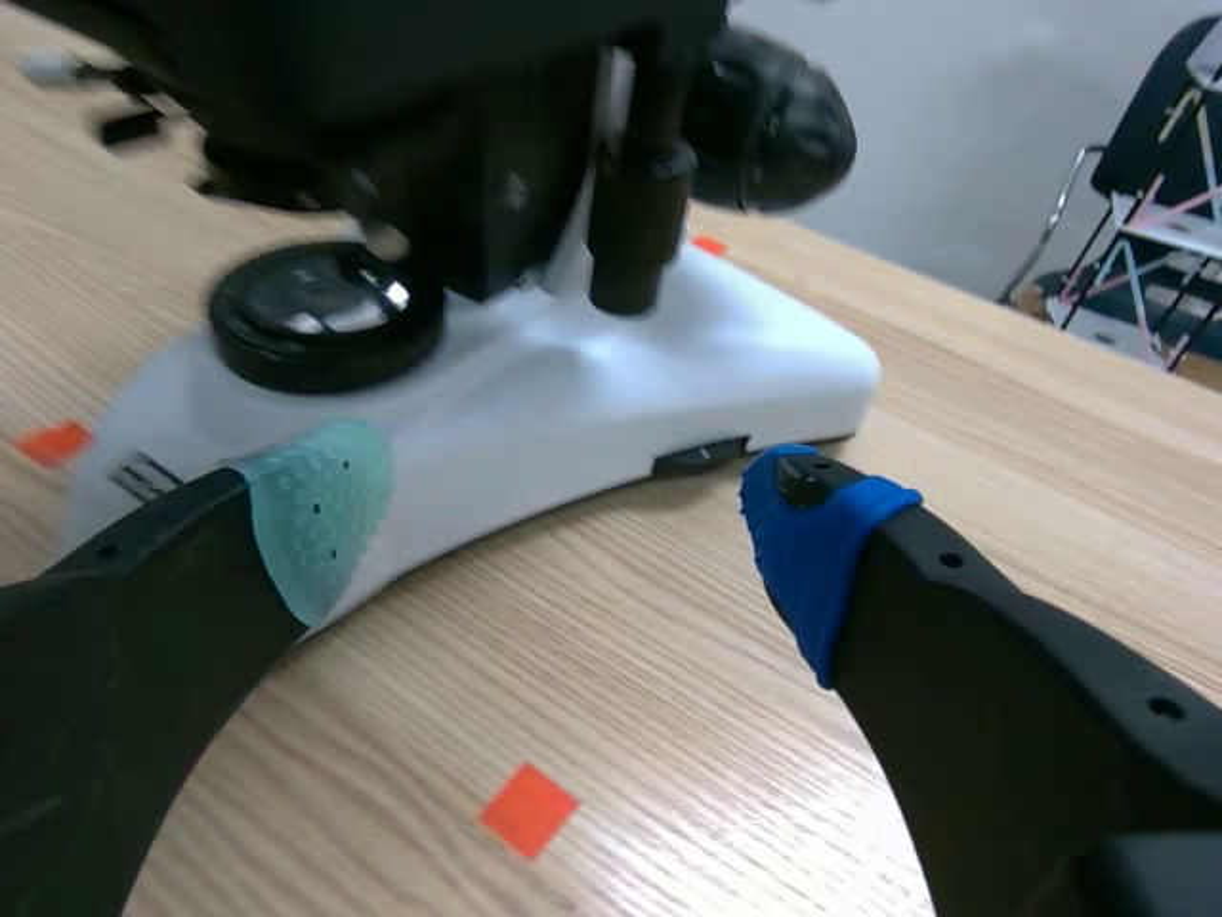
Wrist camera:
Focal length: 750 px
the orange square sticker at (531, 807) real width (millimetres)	18
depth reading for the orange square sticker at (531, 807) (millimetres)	200
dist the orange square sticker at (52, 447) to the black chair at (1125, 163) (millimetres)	1110
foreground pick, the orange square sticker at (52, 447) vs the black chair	orange square sticker
